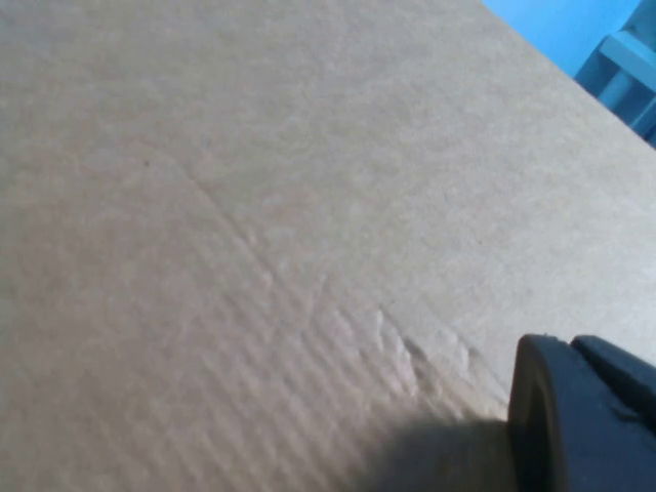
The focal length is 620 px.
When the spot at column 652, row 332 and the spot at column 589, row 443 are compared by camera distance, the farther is the spot at column 652, row 332.
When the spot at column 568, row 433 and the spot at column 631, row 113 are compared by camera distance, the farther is the spot at column 631, row 113.
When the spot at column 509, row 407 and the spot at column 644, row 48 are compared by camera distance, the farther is the spot at column 644, row 48.
